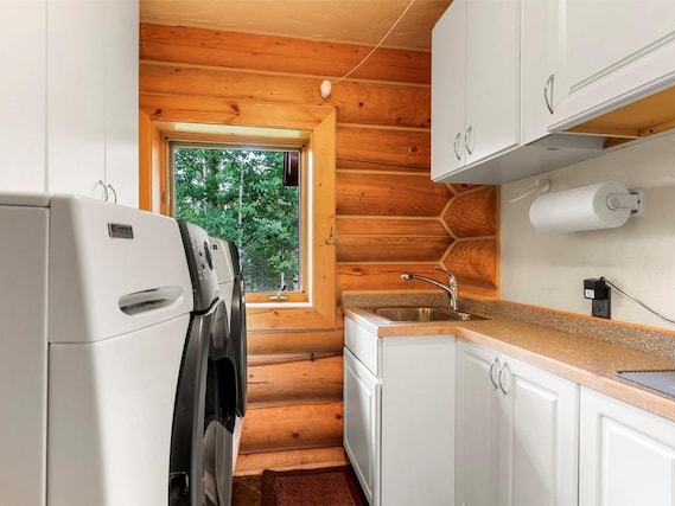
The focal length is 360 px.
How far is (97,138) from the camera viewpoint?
1110mm

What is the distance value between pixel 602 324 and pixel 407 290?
101 cm

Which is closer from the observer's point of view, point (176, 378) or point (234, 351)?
point (176, 378)

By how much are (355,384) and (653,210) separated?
54.4 inches

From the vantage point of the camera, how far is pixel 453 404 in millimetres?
1496

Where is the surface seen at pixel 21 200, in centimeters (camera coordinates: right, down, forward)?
(-29, -5, 32)

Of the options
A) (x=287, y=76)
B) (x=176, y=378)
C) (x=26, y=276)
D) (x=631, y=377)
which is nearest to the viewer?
(x=26, y=276)

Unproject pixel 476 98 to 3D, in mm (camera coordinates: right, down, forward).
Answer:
(564, -630, 1490)

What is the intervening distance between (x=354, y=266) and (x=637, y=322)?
1.28 meters

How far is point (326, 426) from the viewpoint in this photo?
2.08 m

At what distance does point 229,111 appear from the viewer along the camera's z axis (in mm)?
1930

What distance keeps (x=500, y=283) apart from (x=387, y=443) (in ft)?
3.29

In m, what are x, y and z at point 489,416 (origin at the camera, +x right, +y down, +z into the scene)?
(0.54, 0.58, 1.30)

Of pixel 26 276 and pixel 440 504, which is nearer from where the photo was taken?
pixel 26 276

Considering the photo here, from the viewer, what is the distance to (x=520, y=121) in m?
1.26

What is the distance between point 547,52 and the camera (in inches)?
45.0

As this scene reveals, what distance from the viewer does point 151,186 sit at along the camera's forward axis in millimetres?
1869

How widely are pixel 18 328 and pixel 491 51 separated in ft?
5.32

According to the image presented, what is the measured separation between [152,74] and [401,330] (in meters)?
1.82

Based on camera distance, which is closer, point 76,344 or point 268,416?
point 76,344

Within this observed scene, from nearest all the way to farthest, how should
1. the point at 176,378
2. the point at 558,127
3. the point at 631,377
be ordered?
the point at 176,378, the point at 631,377, the point at 558,127

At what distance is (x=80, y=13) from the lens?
3.25 ft

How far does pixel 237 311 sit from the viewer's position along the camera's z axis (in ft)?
4.42
